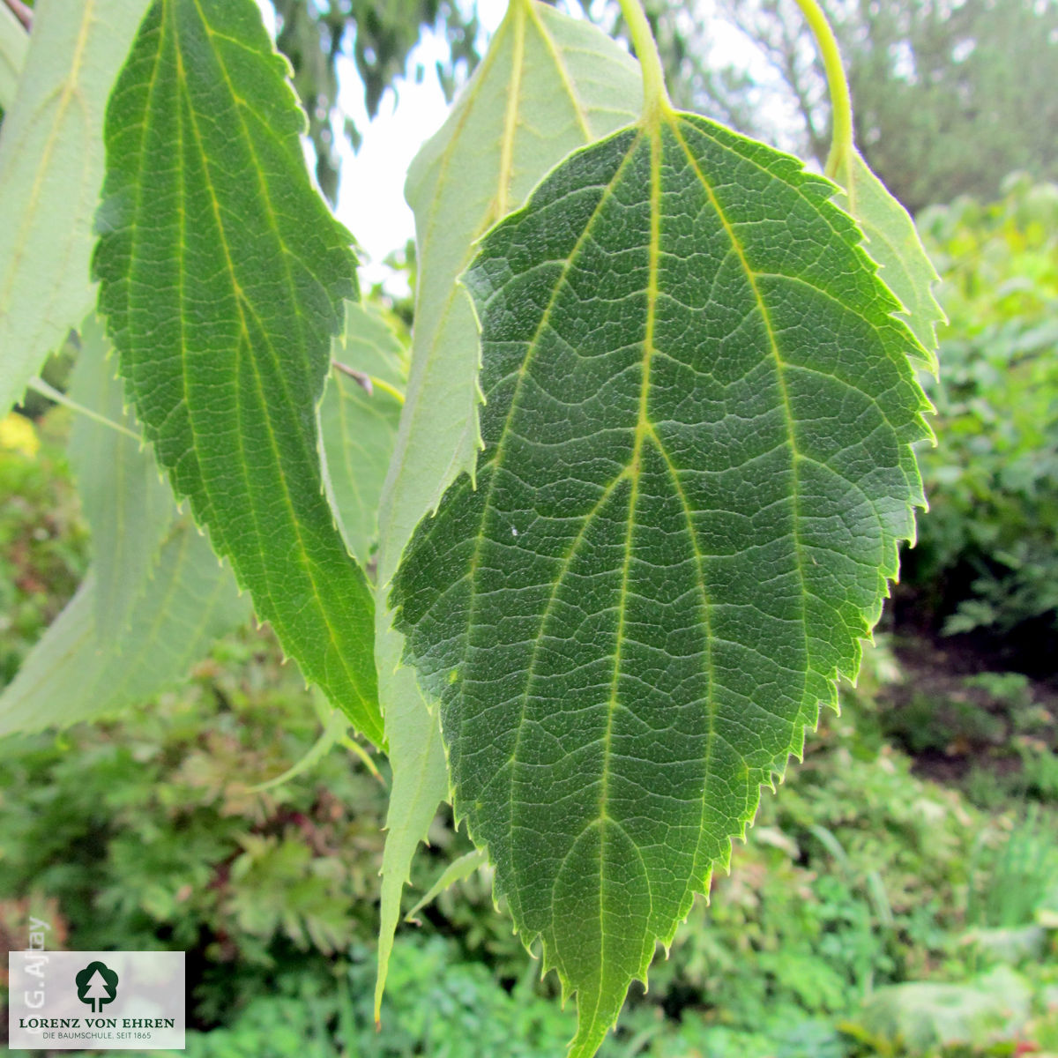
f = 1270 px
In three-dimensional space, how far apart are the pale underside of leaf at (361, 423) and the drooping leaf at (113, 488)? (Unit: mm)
43 millimetres
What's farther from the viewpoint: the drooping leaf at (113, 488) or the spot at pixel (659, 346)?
That's the drooping leaf at (113, 488).
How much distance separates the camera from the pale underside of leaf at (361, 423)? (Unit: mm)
The pale underside of leaf at (361, 423) sits about 214 millimetres away.
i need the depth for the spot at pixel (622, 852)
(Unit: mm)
The depth is 148 millimetres.
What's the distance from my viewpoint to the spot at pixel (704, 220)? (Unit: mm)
The camera is 151 millimetres from the spot at pixel (704, 220).
